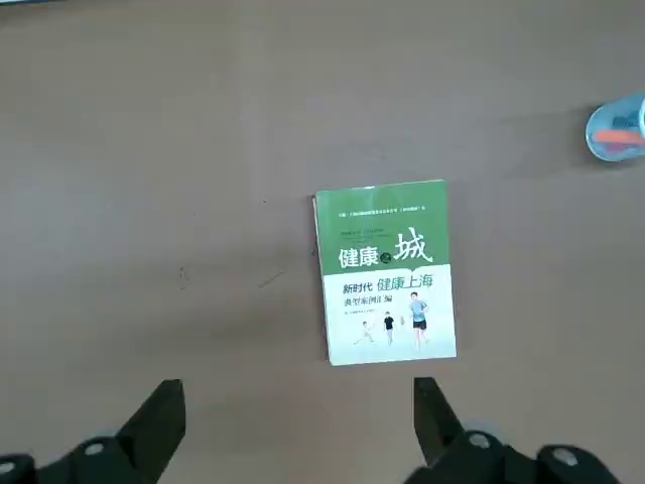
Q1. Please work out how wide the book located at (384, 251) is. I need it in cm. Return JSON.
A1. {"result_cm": 17.2}

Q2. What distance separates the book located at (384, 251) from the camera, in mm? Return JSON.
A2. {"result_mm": 523}

